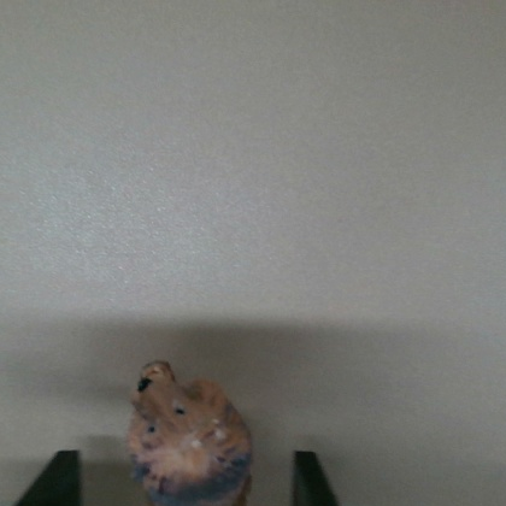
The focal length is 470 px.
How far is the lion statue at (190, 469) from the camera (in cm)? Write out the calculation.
Actual size ~ 3.2 cm
Edges: (131, 469), (251, 469)
Size in pixels = 251 - 131 = 120 px
Distance from the camera = focal length * actual size / size in pixels = 470 * 3.2 / 120 = 12.5 cm
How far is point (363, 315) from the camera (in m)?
0.183
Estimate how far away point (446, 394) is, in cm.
18.6
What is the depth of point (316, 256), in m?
0.182
